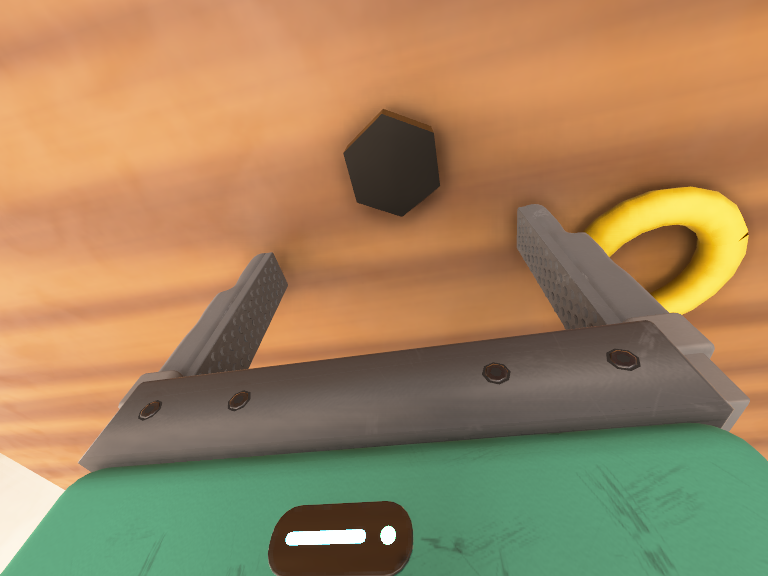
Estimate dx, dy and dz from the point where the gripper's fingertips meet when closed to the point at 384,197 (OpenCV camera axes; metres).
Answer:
(-0.004, -0.019, -0.017)

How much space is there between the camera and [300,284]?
0.178 meters

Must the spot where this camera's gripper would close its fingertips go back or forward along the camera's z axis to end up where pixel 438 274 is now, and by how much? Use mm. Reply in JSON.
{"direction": "forward", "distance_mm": 19}

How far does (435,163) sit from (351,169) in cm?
3.3

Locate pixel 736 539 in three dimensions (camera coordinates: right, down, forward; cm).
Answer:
(3.7, 2.7, 3.4)

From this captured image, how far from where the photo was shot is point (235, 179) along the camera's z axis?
14.5cm

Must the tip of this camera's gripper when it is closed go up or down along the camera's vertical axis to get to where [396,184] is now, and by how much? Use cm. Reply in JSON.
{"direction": "up", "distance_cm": 2.4}

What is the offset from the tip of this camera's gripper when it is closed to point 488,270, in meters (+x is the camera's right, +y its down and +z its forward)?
(0.050, 0.009, 0.017)

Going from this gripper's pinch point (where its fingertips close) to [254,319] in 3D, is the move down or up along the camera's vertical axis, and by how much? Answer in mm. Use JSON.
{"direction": "down", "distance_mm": 30}

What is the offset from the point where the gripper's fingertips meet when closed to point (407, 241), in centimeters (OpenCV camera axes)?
(0.8, -0.5, 0.9)

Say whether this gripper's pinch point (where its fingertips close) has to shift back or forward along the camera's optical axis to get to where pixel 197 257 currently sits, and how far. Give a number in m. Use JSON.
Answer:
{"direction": "forward", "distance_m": 0.019}

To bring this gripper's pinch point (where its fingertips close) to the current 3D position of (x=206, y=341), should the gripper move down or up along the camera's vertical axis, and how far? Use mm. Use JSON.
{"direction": "down", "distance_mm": 35}

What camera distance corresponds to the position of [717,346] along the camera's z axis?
0.634ft

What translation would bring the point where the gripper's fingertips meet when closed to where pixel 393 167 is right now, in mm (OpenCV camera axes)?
(0, -29, -25)

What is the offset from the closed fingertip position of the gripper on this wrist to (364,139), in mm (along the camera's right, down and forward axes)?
(-11, -37, -30)

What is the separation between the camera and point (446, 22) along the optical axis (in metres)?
0.111

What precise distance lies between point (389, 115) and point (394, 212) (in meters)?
0.036

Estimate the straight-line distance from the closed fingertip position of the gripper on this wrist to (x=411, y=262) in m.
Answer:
0.019

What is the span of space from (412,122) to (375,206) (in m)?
0.034

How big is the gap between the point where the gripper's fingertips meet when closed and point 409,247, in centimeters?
1.4
